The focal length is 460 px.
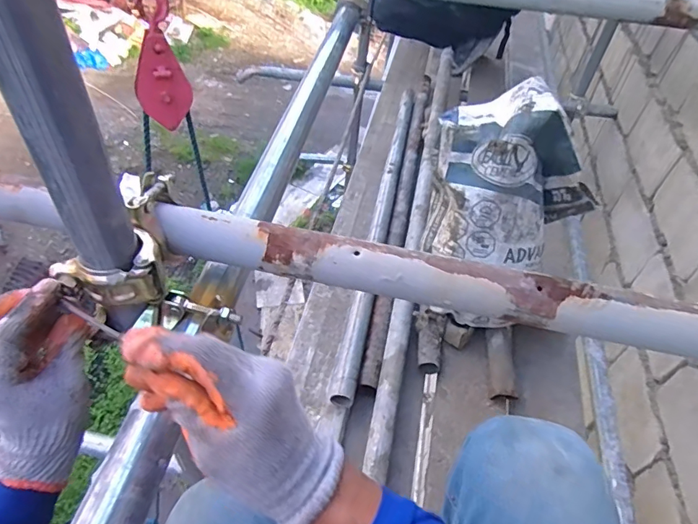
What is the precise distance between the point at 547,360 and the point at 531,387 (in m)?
0.094

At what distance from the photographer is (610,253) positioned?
1786 mm

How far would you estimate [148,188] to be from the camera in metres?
0.443

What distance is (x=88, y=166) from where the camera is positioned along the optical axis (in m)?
0.321

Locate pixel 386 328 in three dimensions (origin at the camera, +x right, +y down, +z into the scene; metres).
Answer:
(0.086, 0.156, 1.044)

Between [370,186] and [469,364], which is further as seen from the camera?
[370,186]

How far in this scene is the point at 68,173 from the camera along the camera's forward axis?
1.029 feet

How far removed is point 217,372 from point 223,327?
0.184 meters

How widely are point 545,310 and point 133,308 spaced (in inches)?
14.36

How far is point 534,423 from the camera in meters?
0.430

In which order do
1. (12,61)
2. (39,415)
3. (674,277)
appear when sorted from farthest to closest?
(674,277) > (39,415) > (12,61)

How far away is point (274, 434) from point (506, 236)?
719 millimetres

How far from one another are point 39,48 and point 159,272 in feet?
0.627

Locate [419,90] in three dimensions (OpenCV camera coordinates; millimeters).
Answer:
(259, -624, 1768)

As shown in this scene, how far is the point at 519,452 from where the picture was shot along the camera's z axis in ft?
1.307

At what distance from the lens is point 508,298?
40.1 centimetres

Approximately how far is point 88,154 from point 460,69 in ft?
5.927

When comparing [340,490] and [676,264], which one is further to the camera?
[676,264]

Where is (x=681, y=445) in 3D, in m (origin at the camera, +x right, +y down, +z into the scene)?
(0.861, 0.480, 1.186)

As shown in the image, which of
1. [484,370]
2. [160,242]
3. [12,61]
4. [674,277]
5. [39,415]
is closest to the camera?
[12,61]

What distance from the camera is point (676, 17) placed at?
0.919 meters

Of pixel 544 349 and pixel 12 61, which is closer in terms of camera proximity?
pixel 12 61

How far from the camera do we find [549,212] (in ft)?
3.140
